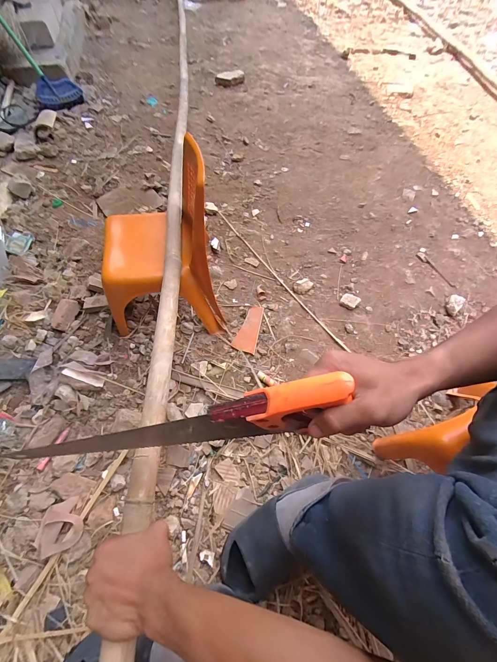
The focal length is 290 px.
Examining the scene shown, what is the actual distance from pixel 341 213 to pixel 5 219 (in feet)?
3.89

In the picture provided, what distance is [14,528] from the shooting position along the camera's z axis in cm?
58.0

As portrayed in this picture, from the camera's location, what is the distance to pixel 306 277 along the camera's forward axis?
0.94 m

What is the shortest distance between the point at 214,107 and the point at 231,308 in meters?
1.21

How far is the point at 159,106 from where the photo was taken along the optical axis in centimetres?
143.9

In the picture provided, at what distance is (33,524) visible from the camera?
58.5 centimetres

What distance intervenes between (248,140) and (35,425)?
133.2cm

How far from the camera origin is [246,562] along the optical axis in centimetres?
53.0

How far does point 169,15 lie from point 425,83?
169.7 centimetres

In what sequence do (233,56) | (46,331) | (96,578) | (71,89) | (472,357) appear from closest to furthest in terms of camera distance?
(472,357)
(96,578)
(46,331)
(71,89)
(233,56)

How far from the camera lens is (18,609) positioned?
0.51 meters

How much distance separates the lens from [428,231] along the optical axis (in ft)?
3.38

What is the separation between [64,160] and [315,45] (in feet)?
5.58

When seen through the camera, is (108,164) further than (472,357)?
Yes

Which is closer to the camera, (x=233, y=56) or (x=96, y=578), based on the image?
(x=96, y=578)

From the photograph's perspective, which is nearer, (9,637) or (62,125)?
(9,637)

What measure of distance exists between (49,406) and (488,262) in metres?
1.38

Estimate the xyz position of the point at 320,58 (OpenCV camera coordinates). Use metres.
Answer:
(0.428, -1.637, 1.739)

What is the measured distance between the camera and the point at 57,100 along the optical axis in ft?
4.19

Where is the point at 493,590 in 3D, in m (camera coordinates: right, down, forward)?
(0.123, 0.131, 0.146)

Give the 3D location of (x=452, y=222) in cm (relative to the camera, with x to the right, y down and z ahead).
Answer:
(73.6, -39.4, 104.8)

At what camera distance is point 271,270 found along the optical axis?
3.111ft

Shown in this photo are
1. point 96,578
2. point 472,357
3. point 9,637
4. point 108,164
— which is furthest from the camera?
point 108,164
